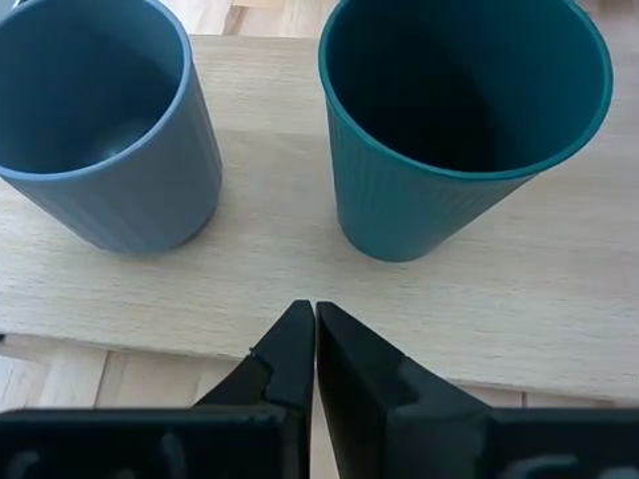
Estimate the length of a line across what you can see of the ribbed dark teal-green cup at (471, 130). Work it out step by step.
Physical size ≈ 7.1 cm
Edge pixels: (330, 130), (597, 130)
Apparent size = 597 − 330 = 267 px
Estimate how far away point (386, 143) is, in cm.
21.0
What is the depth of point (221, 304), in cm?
21.2
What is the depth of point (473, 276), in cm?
21.1
